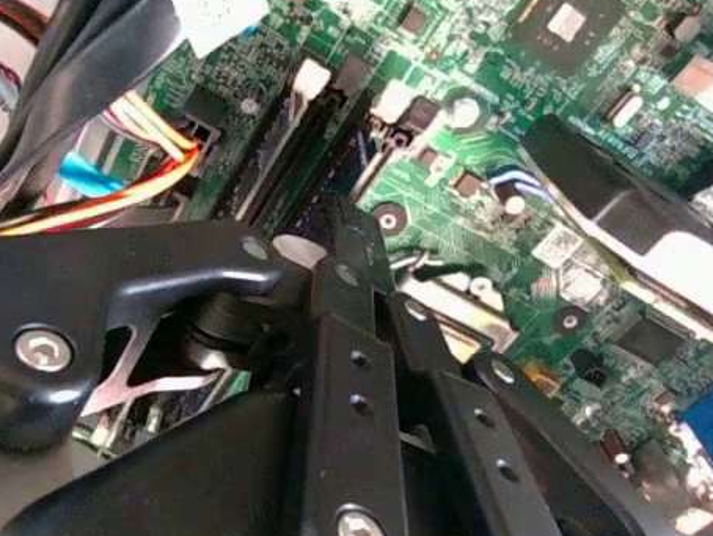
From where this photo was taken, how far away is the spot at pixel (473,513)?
about 8.1 centimeters
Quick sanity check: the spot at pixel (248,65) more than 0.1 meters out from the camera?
yep
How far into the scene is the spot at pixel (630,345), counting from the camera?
about 22.4 centimeters
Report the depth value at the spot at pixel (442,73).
about 17.1 centimeters
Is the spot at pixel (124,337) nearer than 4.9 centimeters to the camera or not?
nope
